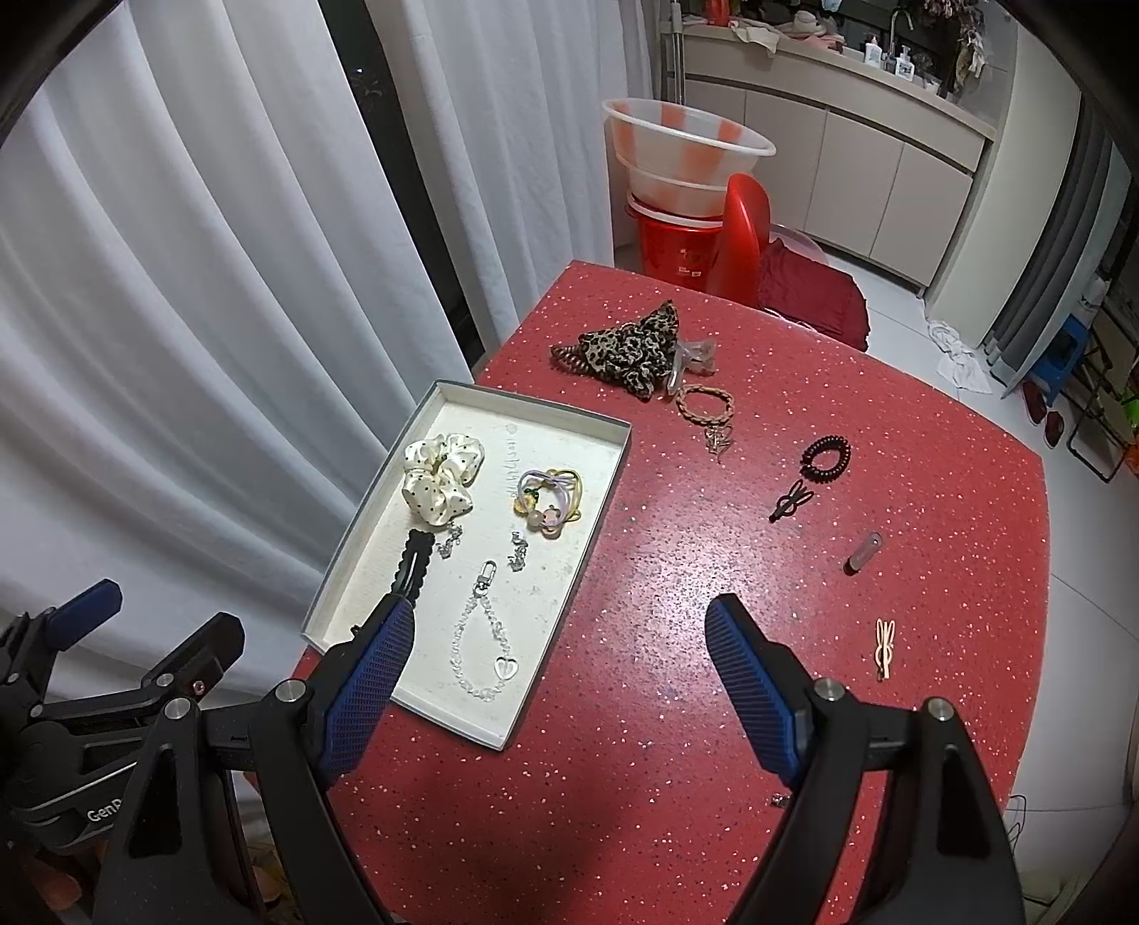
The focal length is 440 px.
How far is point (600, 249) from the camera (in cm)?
103.9
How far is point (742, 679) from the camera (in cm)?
9.1
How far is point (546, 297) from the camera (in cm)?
53.5
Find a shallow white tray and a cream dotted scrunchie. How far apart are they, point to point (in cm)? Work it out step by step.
Shallow white tray: pixel (524, 432), depth ≈ 43.1 cm
Cream dotted scrunchie: pixel (441, 467), depth ≈ 39.6 cm
Difference in the image plane ≈ 8.3 cm
Depth difference = 43.1 - 39.6 = 3.5 cm
Distance = √(difference in the image plane² + depth difference²) = √(8.3² + 3.5²) = 9.0 cm
